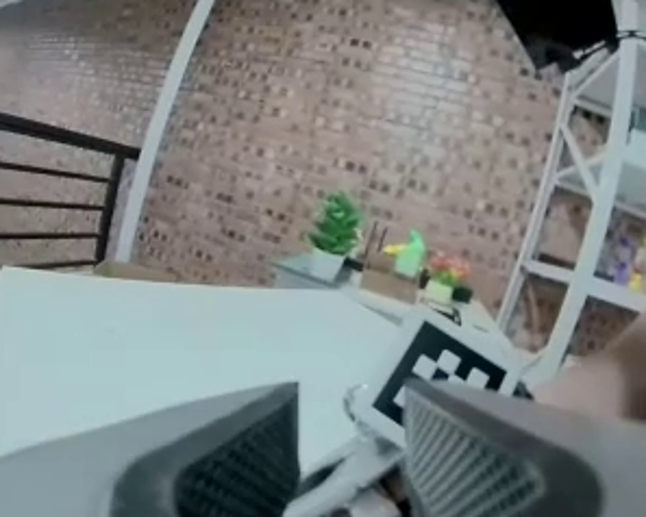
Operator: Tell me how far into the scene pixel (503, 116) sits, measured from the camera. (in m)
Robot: 1.346 metres
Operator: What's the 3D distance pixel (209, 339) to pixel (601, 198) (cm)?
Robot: 106.4 centimetres
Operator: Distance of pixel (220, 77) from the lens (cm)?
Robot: 175.6 centimetres
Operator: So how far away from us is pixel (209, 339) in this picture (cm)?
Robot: 49.9 centimetres
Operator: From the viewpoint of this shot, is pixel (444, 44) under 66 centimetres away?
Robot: no
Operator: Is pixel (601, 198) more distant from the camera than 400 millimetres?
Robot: yes
